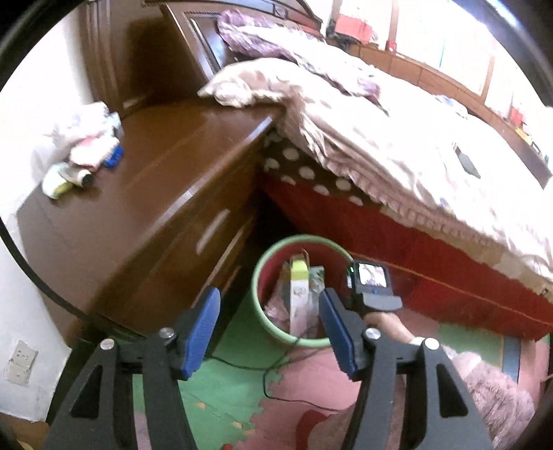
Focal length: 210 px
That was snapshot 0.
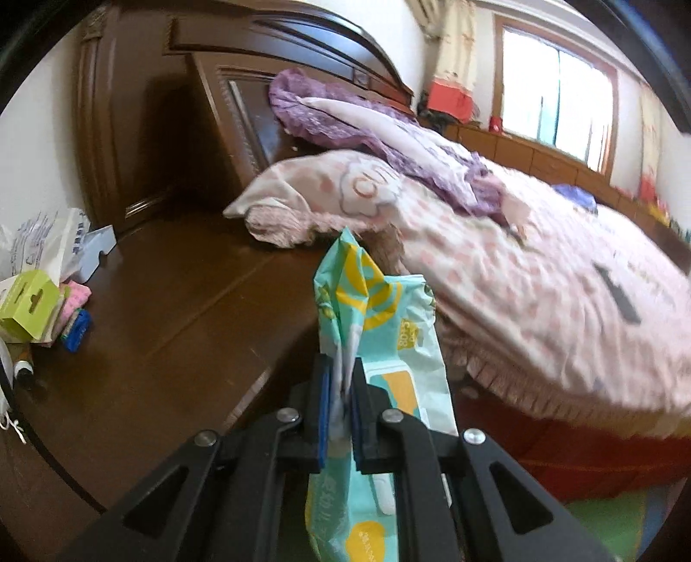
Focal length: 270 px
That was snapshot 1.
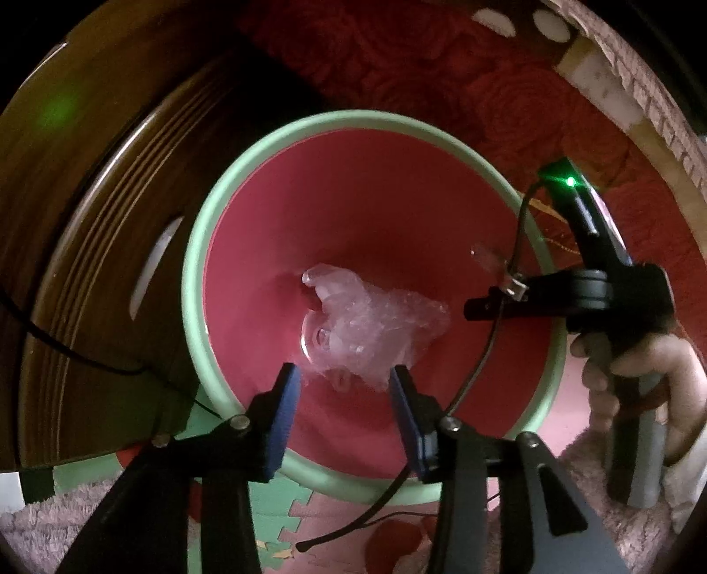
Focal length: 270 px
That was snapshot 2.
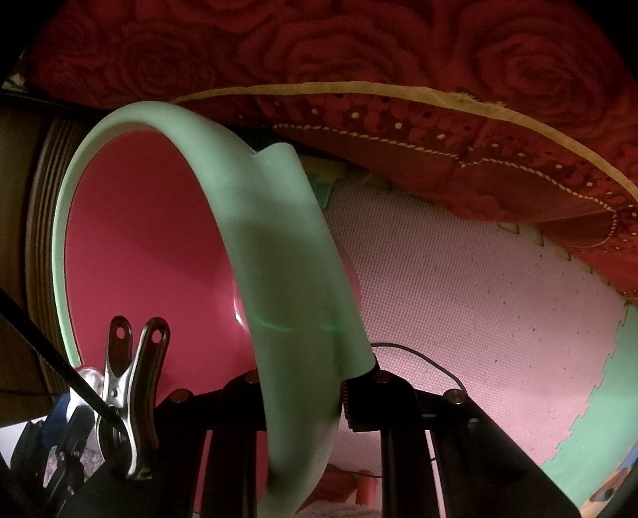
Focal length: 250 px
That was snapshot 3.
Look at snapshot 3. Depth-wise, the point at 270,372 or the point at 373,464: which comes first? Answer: The point at 270,372, I think.
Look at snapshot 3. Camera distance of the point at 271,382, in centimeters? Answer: Maybe 6.3 cm.
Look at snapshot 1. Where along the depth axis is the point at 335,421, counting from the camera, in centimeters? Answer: About 9.9 cm.
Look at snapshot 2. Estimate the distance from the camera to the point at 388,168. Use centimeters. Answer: Looks like 20.2 cm.
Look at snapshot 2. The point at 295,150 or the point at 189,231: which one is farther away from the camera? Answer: The more distant is the point at 189,231.
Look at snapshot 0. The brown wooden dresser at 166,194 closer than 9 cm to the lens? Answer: nope
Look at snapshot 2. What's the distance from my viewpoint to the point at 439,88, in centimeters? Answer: It's 16.6 cm away.
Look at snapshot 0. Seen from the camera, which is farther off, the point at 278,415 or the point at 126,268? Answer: The farther one is the point at 278,415.
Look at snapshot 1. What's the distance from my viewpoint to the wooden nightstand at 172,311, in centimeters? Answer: Approximately 18.4 cm.
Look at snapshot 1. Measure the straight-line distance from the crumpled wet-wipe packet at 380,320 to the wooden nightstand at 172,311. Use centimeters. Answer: Roughly 16.1 cm in a straight line.
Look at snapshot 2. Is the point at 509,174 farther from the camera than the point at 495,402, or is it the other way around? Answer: The more distant is the point at 509,174.
